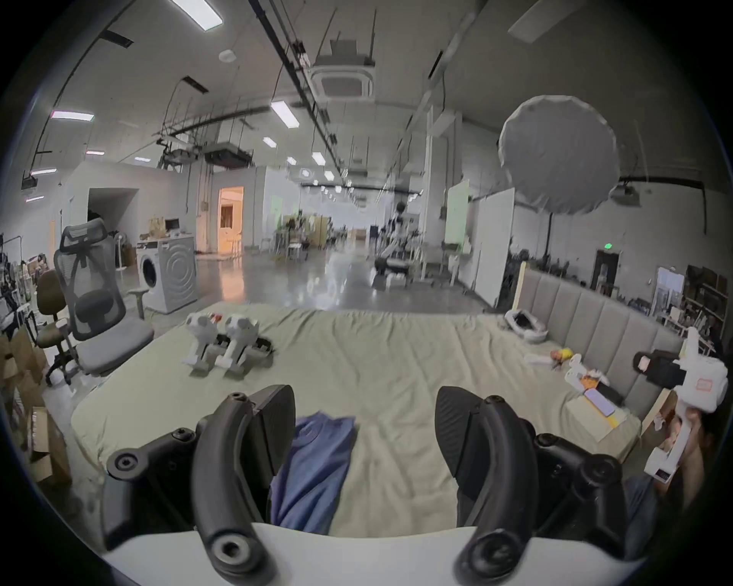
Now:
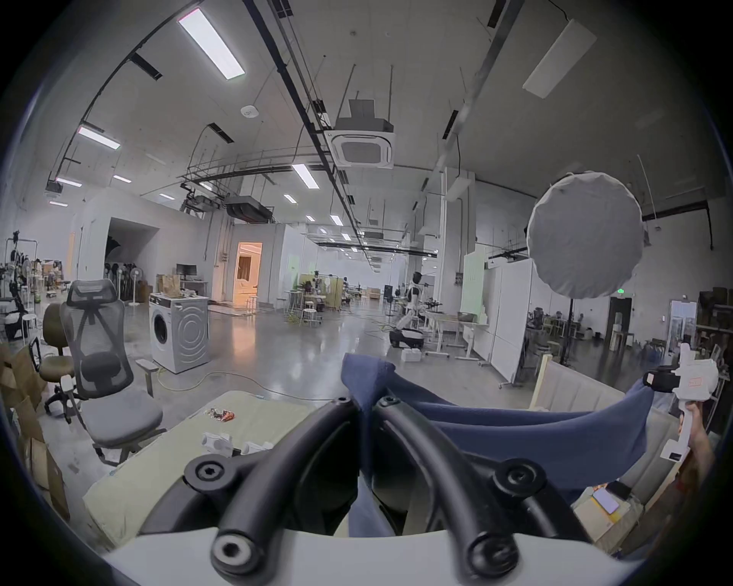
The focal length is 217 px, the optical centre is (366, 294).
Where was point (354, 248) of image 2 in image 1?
[338, 188]
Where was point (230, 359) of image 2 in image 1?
[219, 295]
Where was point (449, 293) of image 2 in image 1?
[433, 227]
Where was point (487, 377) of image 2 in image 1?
[471, 302]
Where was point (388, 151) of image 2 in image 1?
[369, 85]
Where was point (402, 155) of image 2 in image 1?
[386, 93]
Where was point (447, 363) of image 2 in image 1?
[431, 289]
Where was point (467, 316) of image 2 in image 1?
[451, 245]
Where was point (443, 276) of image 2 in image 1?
[427, 210]
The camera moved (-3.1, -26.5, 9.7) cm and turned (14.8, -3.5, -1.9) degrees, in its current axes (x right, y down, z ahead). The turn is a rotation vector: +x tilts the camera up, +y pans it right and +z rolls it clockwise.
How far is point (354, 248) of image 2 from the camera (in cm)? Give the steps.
Match in image 1: (338, 188)
Lens distortion: too large to triangulate
Depth by eye ≈ 763.9 cm
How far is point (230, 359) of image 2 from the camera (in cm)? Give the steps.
Match in image 1: (219, 295)
Lens distortion: too large to triangulate
Depth by eye ≈ 257.0 cm
